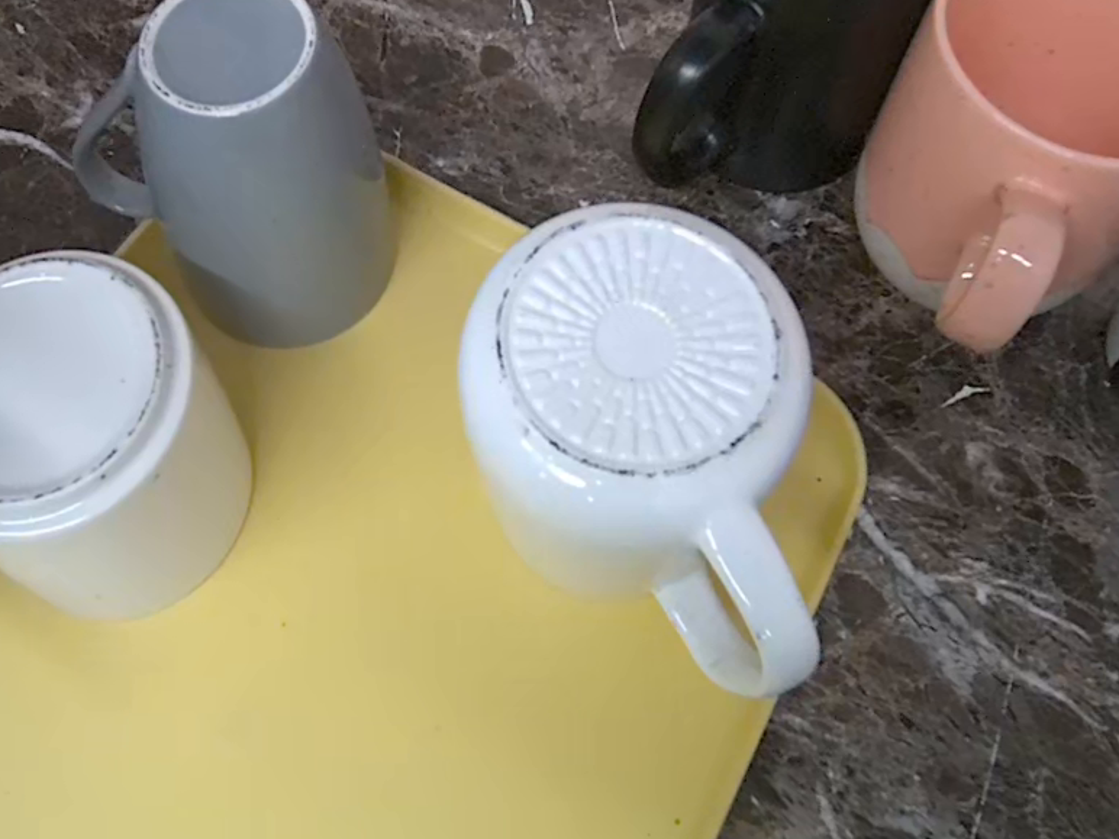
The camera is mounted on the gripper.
[request] To close the gap between the small white mug near (55, 428) and the small grey mug near (258, 149) by moving only the small grey mug near (258, 149), which way should the arm slide it in the image, right or left?
(A) left
(B) right
[reply] A
[request] Along the camera's left-right direction, which way would the small white mug near (55, 428) have to move to get farther from the small grey mug near (258, 149): left or right?
(A) left
(B) right
[reply] A
